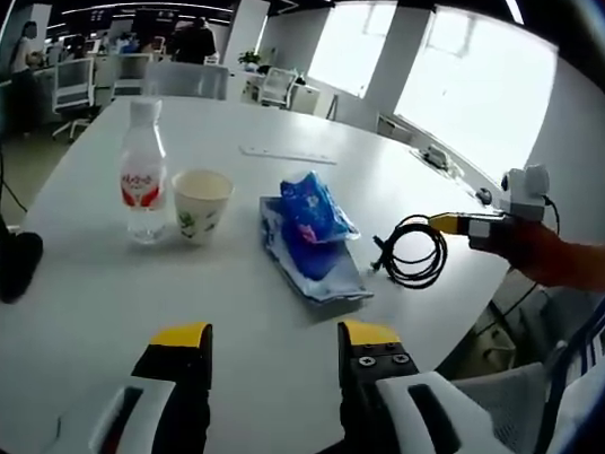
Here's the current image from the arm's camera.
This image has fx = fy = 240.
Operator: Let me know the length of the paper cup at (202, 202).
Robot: 0.095 m
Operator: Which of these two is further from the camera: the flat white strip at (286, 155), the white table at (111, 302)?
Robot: the flat white strip
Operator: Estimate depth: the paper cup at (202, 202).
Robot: 0.251 m
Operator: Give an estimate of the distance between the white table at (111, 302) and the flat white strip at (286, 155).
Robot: 0.538 m
